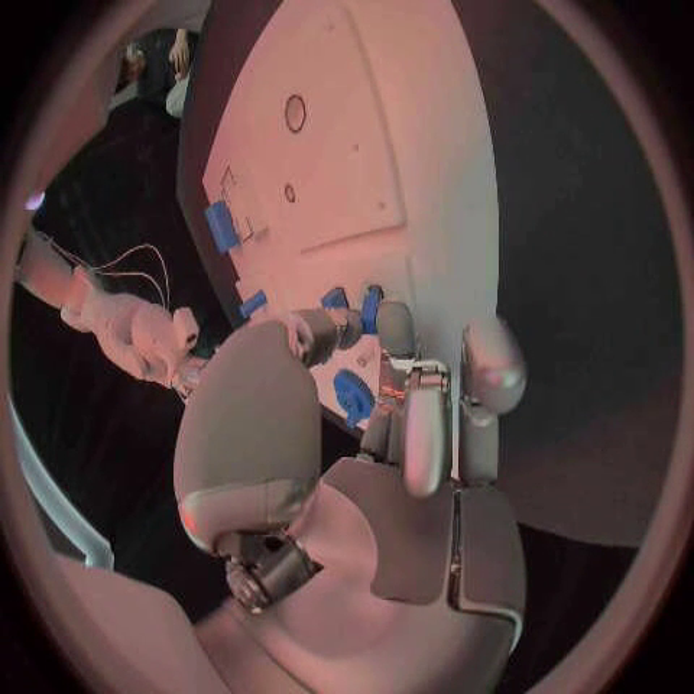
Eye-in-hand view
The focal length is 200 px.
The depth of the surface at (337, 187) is 11 cm.
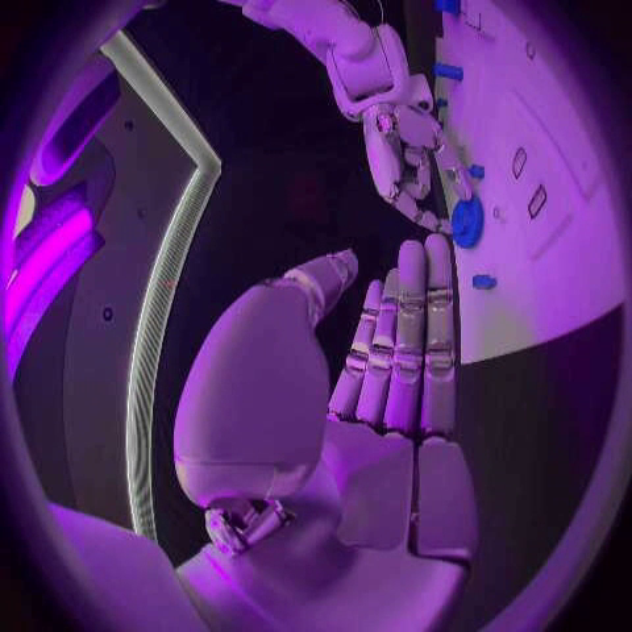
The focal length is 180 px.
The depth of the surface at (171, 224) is 114 cm.
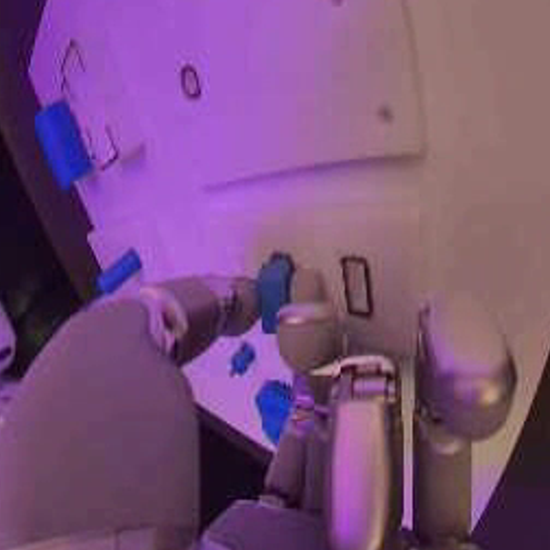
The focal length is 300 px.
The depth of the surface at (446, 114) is 8 cm.
